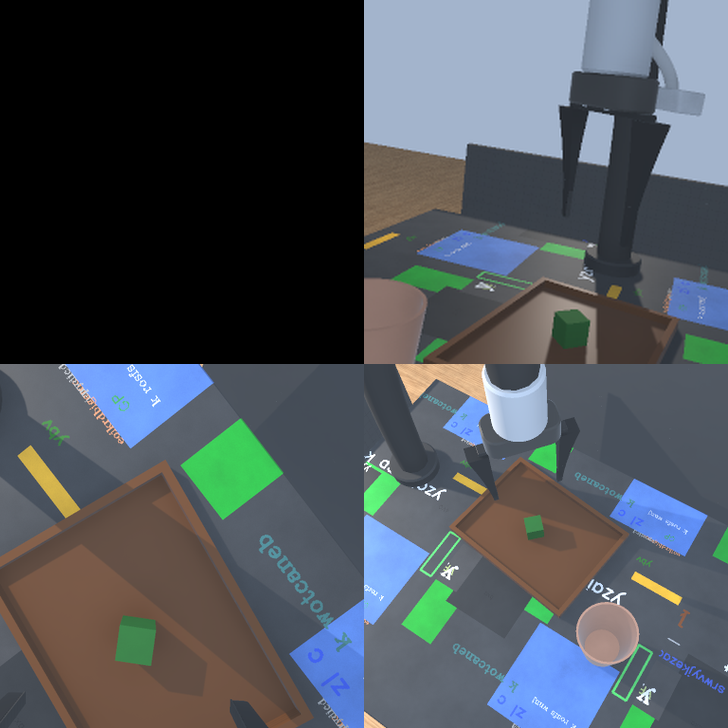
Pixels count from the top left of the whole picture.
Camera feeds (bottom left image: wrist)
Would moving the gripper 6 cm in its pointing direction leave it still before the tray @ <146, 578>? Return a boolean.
true
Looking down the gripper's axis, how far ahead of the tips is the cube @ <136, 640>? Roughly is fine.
0.10 m
